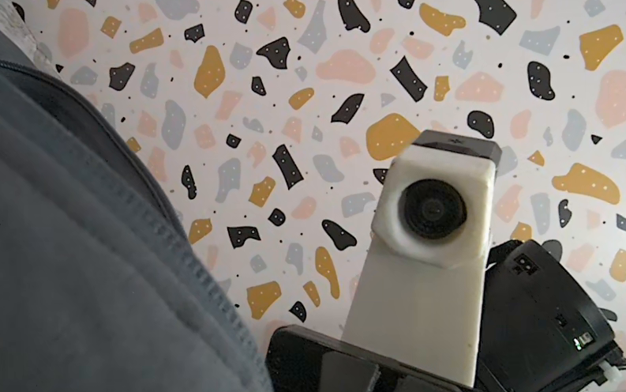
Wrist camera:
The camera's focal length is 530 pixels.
(1) What's the z-distance of pixel (582, 198) from the camera in cm?
Solution: 71.3 centimeters
(2) Which of pixel (492, 173) and pixel (496, 43) is the camera farther from?
Solution: pixel (496, 43)
(3) pixel (579, 58) vs pixel (438, 342), which is further away
Solution: pixel (579, 58)
(4) From the viewpoint of this shot, is pixel (132, 16) under 100 centimeters away? Reply YES or NO.
Solution: YES
(5) what depth is pixel (612, 235) at
Report lengths in cm.
Solution: 70.9 centimeters
(6) I'm wondering how far pixel (579, 58) is from pixel (496, 43). Report lengths in cm.
Solution: 9.9 centimeters
